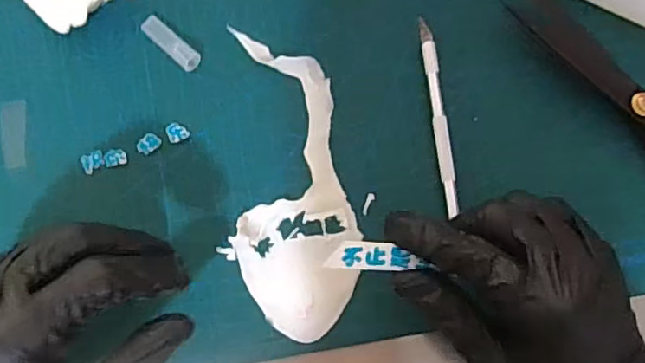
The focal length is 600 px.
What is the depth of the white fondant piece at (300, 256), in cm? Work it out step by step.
Opposite edges: (302, 56), (292, 340)
Physical span ≈ 16.9 cm
Span in pixels = sqrt((302 - 292)^2 + (340 - 56)^2) = 284 px
Distance = focal length * physical span / span in pixels = 600 * 16.9 / 284 = 35.7 cm
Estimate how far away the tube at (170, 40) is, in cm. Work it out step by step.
Opposite edges: (144, 20), (197, 67)
Physical span ≈ 4.3 cm
Span in pixels = sqrt((197 - 144)^2 + (67 - 20)^2) = 71 px
Distance = focal length * physical span / span in pixels = 600 * 4.3 / 71 = 36.3 cm
